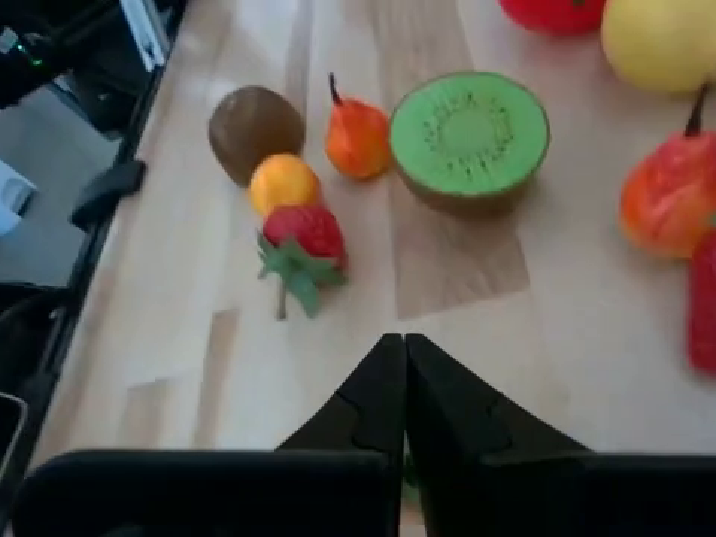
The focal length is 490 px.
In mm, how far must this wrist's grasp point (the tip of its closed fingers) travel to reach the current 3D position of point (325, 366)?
71

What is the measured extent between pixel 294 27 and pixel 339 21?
0.041 m

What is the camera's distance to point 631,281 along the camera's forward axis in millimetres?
141

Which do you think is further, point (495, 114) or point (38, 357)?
point (38, 357)

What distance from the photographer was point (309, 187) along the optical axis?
0.201 metres

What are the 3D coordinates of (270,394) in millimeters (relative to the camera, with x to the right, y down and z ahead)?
(-32, 47, 179)

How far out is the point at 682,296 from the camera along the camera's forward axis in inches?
5.20

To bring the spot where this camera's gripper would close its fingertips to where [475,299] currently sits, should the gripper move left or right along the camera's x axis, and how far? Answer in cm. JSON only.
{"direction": "right", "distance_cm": 2.8}

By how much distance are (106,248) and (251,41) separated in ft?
0.587

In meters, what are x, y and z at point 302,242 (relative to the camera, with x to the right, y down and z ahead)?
(-0.020, -0.009, 0.176)

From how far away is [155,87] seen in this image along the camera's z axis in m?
0.384

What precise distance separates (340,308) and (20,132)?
12.726 ft

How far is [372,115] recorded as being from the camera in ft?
0.658

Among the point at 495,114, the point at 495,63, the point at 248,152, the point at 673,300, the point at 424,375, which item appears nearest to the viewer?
the point at 424,375

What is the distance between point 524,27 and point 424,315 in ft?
0.436

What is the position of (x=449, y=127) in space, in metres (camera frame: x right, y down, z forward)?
(0.030, -0.046, 0.158)

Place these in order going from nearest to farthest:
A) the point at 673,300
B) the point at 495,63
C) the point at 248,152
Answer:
the point at 673,300
the point at 495,63
the point at 248,152

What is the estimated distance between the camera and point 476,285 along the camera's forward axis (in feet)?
0.535

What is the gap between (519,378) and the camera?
0.141m

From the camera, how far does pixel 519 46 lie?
0.214 metres

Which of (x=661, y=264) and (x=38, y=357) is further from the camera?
(x=38, y=357)

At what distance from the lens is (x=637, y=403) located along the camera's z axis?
0.407 ft

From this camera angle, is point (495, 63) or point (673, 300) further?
point (495, 63)

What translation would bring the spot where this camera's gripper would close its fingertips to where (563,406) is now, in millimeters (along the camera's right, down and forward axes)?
(46, 19, 23)

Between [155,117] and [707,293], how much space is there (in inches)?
13.92

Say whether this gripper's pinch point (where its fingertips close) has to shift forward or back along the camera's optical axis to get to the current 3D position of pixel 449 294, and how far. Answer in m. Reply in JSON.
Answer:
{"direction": "forward", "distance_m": 0.057}

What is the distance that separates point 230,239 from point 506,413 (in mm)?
193
